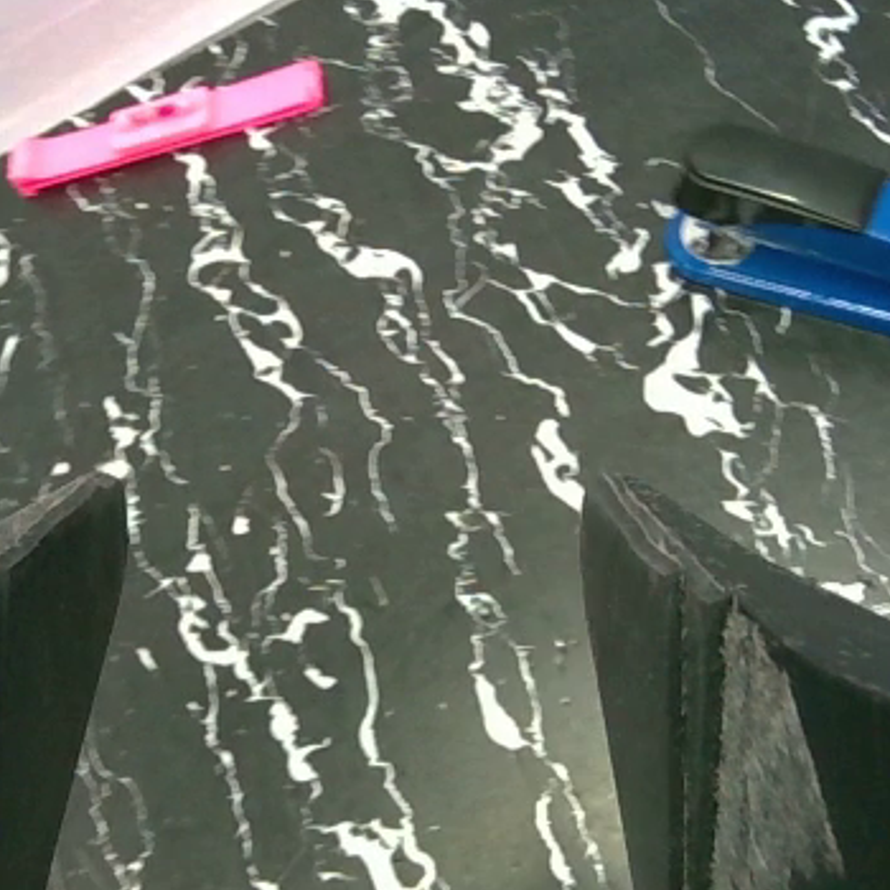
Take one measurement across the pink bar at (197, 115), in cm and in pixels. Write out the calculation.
Physical size ≈ 16.1 cm
Edge pixels: (9, 171), (321, 79)
Size in pixels = √((321 - 9)² + (171 - 79)²) = 325 px
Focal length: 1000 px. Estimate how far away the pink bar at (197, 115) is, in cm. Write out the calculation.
Distance from the camera = focal length × physical size / size in pixels = 1000 × 16.1 / 325 = 49.5 cm
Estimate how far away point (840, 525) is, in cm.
32.3
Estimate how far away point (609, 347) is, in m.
0.374
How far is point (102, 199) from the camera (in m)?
0.482
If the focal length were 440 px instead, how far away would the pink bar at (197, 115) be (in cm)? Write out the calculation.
Distance from the camera = focal length × physical size / size in pixels = 440 × 16.1 / 325 = 21.8 cm
